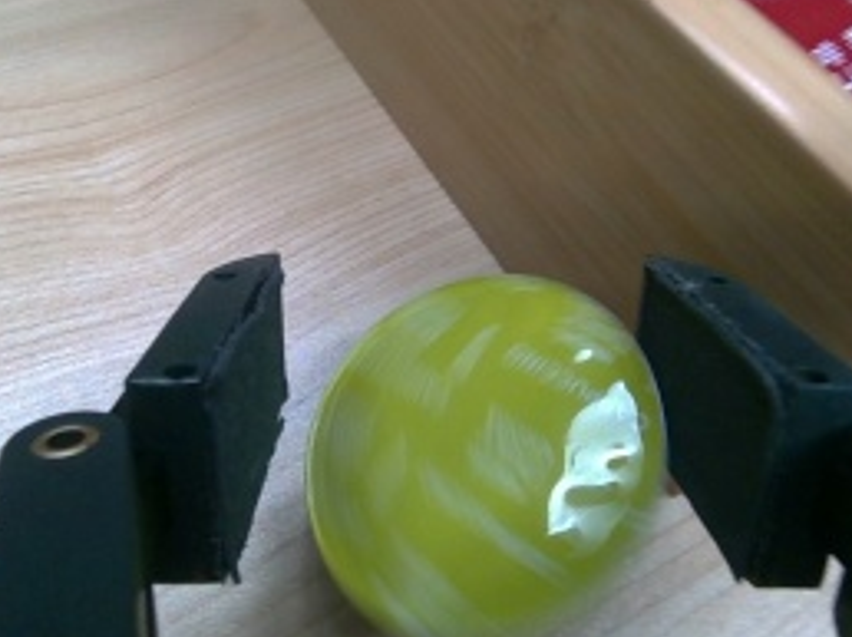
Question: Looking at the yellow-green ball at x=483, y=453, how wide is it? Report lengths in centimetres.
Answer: 4.3 centimetres.

